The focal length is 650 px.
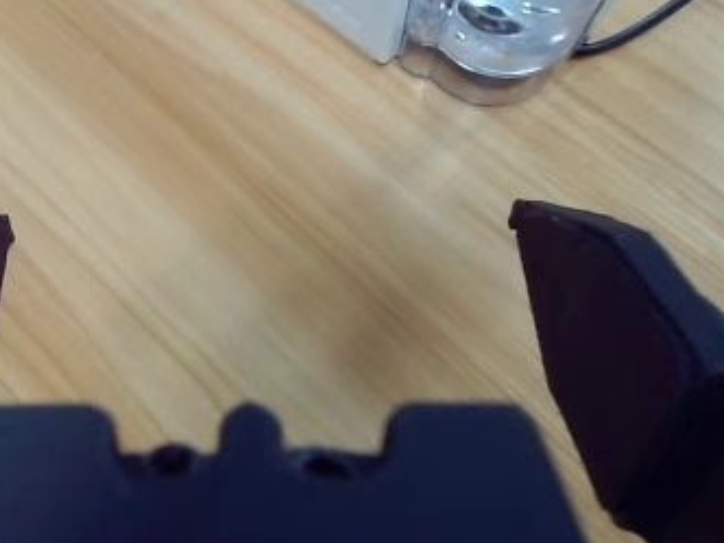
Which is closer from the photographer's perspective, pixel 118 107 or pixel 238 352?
pixel 238 352

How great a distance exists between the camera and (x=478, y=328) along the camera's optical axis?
0.305 m

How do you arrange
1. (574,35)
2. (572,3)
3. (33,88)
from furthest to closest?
(33,88) → (574,35) → (572,3)

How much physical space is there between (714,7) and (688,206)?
0.116 meters

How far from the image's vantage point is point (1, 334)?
0.286 m

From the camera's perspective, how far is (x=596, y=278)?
3.97 inches

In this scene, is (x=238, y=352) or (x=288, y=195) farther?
(x=288, y=195)

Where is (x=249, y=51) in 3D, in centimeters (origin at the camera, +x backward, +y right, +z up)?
(-34.1, -6.0, 11.9)

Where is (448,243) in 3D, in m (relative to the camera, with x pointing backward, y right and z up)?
(-0.316, 0.040, 0.014)

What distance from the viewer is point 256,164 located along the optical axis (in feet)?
1.056

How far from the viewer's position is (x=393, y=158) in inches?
12.91

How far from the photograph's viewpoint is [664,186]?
332mm

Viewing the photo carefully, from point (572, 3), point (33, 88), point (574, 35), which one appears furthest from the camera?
point (33, 88)

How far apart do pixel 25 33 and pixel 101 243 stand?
13.9cm

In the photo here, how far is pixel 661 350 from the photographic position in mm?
85

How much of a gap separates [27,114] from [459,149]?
8.91 inches

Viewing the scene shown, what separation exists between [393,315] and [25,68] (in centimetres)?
24.0

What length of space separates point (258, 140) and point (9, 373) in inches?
6.54

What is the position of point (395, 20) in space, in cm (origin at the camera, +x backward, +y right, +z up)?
(-30.8, 1.6, 11.8)

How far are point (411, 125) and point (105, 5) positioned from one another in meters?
0.185

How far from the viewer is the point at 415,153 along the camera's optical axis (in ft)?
1.081

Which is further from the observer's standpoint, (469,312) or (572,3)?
(469,312)

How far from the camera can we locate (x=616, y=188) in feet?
1.085
